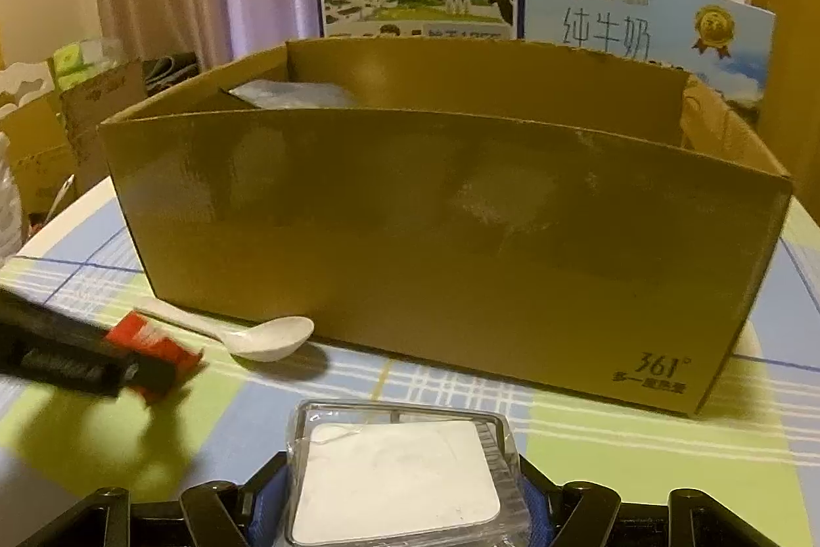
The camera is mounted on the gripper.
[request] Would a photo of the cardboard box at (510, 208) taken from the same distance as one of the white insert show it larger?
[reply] Yes
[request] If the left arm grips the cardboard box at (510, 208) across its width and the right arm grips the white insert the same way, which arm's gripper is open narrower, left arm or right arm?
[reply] Right arm
